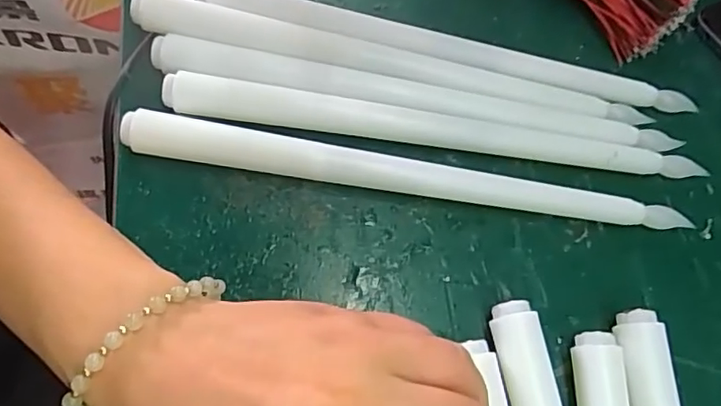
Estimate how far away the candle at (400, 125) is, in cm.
26.7
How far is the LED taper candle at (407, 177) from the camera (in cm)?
25.8
